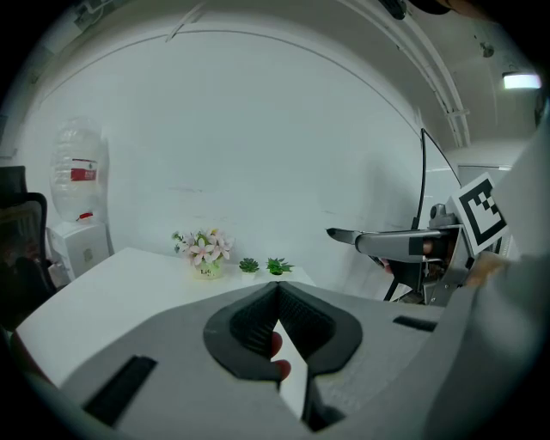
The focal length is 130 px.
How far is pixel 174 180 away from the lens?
1.588ft

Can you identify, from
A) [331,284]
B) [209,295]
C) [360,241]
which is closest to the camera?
[360,241]

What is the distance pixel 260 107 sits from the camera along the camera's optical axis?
51.6 centimetres

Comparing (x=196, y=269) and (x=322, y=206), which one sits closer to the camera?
(x=196, y=269)

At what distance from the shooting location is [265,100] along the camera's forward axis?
514mm

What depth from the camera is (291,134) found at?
57.8 centimetres

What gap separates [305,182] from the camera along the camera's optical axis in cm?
64.0

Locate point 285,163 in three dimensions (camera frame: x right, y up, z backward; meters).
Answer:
(0.043, 0.270, -0.598)

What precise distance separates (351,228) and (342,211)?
14.6 cm

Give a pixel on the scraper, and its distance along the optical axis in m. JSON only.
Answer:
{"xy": [379, 241], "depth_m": 0.125}

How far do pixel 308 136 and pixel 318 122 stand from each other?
11.9 cm

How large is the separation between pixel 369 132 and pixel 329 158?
0.45 metres

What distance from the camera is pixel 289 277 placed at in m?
0.55

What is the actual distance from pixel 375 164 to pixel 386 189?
8.78 inches

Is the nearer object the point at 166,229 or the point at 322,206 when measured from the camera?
the point at 166,229

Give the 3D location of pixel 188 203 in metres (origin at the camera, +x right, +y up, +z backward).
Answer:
(-0.398, 0.073, -0.518)

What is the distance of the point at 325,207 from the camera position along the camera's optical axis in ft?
2.28

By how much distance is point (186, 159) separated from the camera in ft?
1.58
